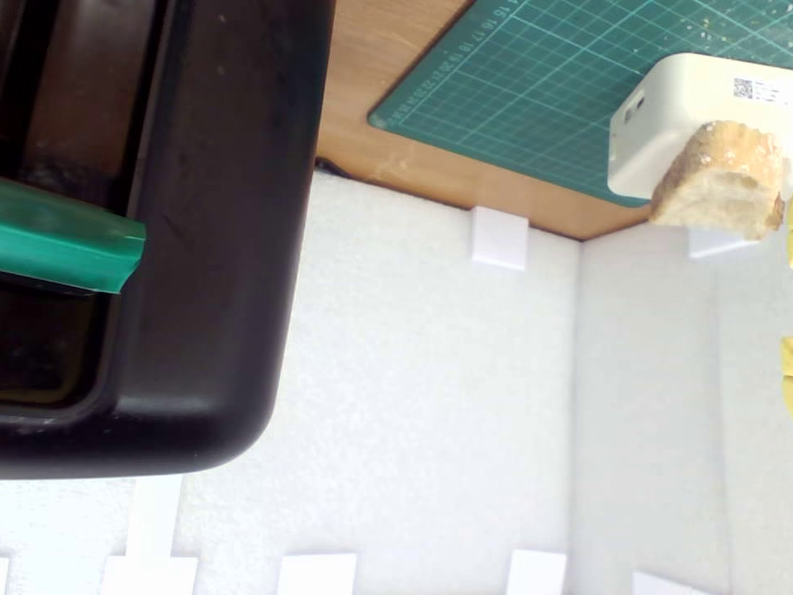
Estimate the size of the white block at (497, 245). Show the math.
Real size ~ 6.3 cm
Endpoints: (495, 264), (501, 211)
Size in the image = sqrt((501 - 495)**2 + (264 - 211)**2) = 53 px
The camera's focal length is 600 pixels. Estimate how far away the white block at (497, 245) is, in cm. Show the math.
Depth = focal length * real size / size in the image = 600 * 6.3 / 53 = 71.3 cm
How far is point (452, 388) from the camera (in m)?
0.670
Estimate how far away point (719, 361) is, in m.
0.585
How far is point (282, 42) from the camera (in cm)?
24.4
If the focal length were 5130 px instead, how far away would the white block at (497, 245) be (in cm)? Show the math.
Depth = focal length * real size / size in the image = 5130 * 6.3 / 53 = 609.8 cm
